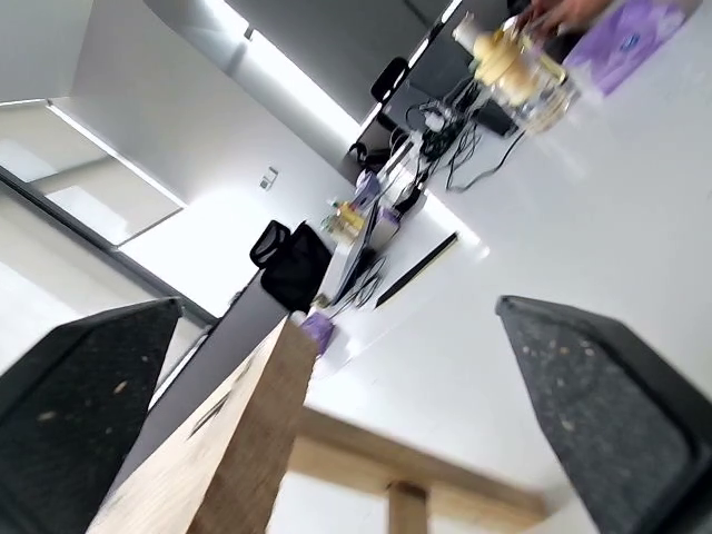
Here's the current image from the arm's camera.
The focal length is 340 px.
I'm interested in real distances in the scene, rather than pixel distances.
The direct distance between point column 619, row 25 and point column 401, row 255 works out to 20.4 inches.
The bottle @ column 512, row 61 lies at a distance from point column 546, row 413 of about 25.7 inches.
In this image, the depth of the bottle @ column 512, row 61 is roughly 21.5 inches.
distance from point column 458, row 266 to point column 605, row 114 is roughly 11.3 inches
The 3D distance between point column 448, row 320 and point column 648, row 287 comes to 8.9 inches.
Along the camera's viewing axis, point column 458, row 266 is 21.4 inches out.
